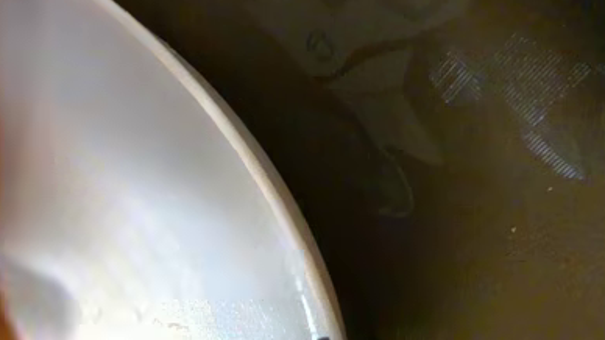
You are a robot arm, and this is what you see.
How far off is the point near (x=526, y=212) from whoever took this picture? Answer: 8.6 centimetres
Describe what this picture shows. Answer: A close-up of a pale, shiny, round-edged object, perhaps a plate or bowl, against a dark brown surface with faint marks and patches of fine lines.
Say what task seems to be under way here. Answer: Unclear, possibly handling a dish
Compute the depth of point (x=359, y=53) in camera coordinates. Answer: 9.1 centimetres
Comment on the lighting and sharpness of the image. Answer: The image is soft and blurry, with bright glare on the pale object and a dim, brownish background.
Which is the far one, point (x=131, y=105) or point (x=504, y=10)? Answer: Point (x=131, y=105)
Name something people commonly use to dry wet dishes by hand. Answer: A tea towel
